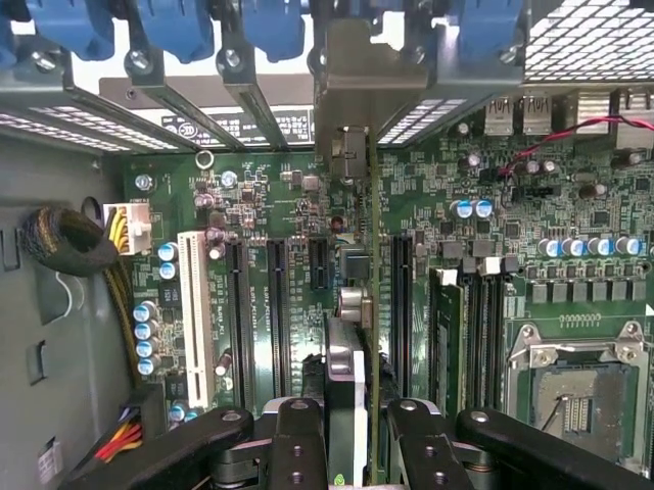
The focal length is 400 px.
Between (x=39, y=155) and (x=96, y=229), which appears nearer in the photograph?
(x=39, y=155)

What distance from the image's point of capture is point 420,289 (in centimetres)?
20.6

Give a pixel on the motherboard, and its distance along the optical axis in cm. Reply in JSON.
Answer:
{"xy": [254, 204], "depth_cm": 19.9}

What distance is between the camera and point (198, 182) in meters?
0.196

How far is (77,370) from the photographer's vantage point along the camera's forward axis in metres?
0.168

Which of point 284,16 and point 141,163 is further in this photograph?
point 141,163

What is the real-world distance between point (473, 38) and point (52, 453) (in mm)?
194

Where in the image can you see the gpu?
(348, 357)

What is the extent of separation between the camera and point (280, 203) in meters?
0.199

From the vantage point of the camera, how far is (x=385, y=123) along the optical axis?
134 millimetres

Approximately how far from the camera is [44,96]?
93 mm

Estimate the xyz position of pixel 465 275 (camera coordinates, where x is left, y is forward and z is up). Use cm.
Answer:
(-6.5, 18.9, -1.2)

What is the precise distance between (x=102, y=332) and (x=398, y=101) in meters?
0.166

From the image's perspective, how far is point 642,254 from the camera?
0.675 feet

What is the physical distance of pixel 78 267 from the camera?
0.470ft

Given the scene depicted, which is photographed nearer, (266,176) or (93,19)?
(93,19)

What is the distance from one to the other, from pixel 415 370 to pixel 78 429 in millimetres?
157

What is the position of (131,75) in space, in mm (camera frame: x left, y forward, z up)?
(44, 89, 39)

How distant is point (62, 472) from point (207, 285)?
0.094 m
